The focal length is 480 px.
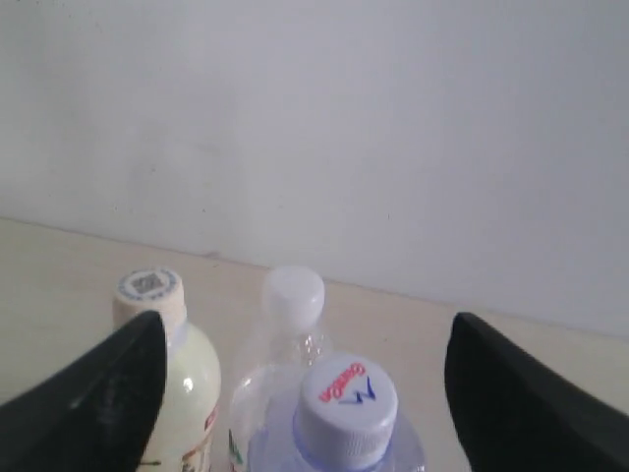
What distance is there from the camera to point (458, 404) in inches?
4.42

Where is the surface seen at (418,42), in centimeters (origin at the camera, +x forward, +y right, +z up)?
(46.2, 10.0, 16.4)

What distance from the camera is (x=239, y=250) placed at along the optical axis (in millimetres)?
618

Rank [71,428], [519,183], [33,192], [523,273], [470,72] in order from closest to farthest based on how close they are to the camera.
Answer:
[71,428]
[470,72]
[519,183]
[523,273]
[33,192]

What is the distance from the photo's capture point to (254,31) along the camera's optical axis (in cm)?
48.5

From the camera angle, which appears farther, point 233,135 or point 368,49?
point 233,135

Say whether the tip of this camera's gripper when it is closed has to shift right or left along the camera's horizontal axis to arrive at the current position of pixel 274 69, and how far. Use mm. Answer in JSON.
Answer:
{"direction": "left", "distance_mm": 39}

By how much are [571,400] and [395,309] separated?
50.6 centimetres

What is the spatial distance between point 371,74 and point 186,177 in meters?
0.250

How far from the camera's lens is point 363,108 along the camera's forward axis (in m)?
0.503

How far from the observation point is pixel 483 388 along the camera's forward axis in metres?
0.100

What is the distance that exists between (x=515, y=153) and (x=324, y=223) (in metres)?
0.221

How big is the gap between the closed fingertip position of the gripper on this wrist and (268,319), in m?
0.132

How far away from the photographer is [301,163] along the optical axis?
1.789 feet

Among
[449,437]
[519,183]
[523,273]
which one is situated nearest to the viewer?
[449,437]

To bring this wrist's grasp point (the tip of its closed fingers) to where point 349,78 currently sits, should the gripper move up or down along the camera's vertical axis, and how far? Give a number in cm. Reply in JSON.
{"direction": "up", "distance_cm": 17.1}

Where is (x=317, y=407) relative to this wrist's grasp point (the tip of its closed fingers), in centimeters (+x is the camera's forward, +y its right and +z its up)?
(3.3, 0.2, -2.9)

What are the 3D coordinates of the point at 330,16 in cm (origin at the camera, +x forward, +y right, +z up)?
(46.5, 1.7, 19.0)

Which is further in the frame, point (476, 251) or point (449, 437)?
point (476, 251)

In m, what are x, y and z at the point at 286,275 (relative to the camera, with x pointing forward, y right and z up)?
(0.251, -0.014, -0.031)

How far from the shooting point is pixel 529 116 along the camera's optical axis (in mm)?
475

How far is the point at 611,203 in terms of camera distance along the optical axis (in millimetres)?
501

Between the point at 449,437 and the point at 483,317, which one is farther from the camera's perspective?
the point at 483,317

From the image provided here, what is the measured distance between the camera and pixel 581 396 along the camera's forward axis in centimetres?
8.2

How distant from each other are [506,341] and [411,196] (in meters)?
0.445

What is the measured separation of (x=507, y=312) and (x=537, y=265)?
0.072 meters

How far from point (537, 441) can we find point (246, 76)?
478 mm
